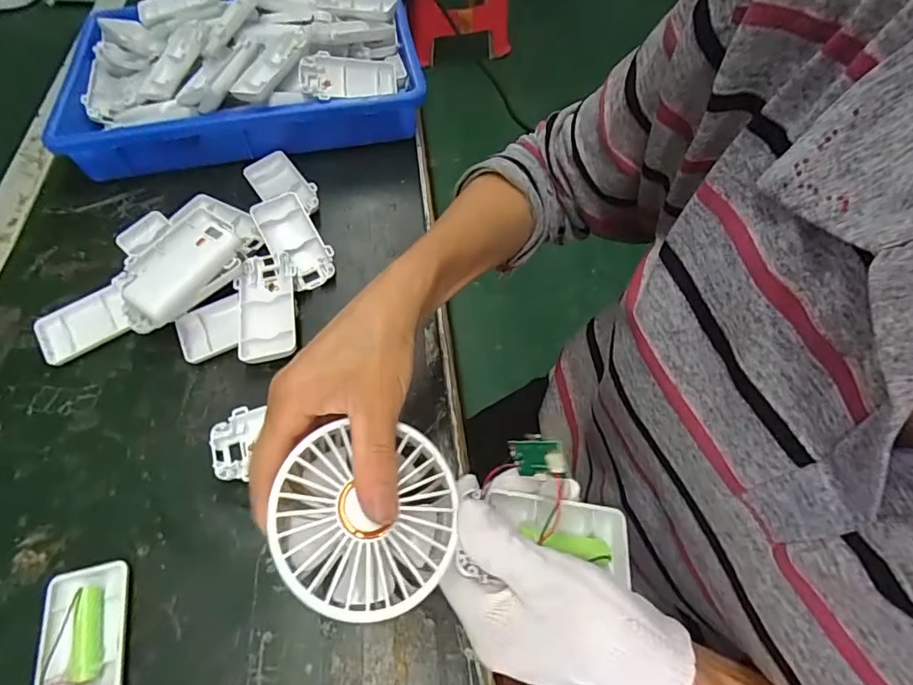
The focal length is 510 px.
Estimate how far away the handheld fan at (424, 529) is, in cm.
24.6
